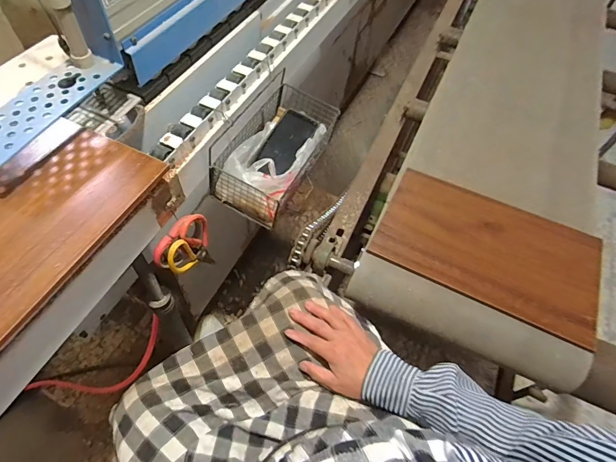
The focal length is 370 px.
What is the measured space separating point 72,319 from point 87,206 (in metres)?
0.150

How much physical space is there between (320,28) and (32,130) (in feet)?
2.219

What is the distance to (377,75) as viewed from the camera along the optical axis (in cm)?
229.8

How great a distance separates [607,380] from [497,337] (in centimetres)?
17.3

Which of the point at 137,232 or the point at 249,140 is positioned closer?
the point at 137,232

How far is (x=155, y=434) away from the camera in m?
0.493

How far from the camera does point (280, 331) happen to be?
0.575 meters

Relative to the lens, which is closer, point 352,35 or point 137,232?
point 137,232

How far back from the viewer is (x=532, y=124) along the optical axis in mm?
977

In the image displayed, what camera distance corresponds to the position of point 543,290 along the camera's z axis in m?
0.703

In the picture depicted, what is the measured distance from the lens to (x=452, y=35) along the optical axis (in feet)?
4.180

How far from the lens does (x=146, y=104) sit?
0.576m

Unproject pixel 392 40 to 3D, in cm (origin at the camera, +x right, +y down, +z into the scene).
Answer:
(55.2, -127.2, 254.3)

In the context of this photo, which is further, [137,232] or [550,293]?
[550,293]

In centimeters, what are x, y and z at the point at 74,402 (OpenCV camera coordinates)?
(-74.3, 54.3, 111.7)

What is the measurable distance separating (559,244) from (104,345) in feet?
4.378

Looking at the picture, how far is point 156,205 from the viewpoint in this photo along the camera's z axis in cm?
52.0

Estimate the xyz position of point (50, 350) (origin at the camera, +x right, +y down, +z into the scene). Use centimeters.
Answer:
(-32.2, 14.8, 43.6)

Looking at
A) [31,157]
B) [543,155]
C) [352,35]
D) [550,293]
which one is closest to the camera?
[31,157]

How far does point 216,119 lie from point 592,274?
2.385 feet

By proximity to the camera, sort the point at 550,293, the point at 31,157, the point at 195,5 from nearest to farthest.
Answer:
1. the point at 31,157
2. the point at 195,5
3. the point at 550,293

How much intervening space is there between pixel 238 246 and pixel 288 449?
0.942 metres

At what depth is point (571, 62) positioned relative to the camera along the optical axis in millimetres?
1085
